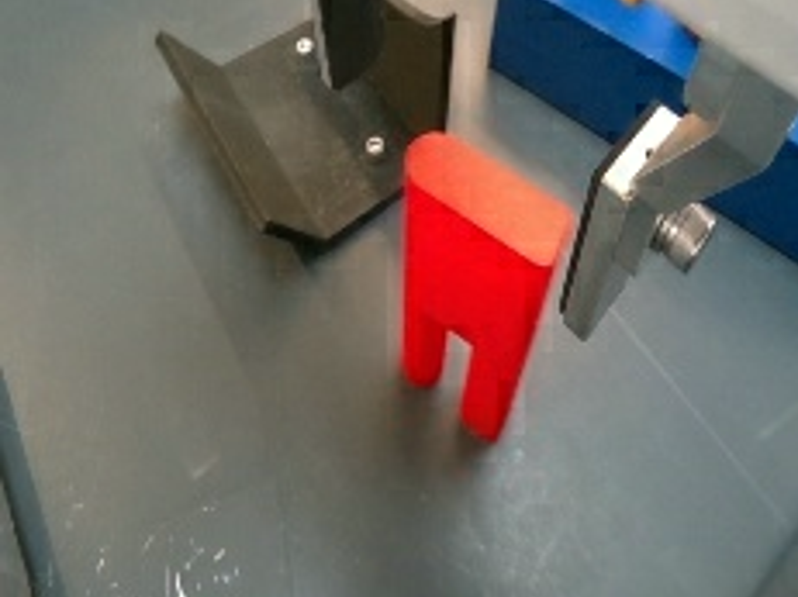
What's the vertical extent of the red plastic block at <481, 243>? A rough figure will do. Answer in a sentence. It stands 10 centimetres high.
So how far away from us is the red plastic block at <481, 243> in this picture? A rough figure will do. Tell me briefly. About 16 centimetres.
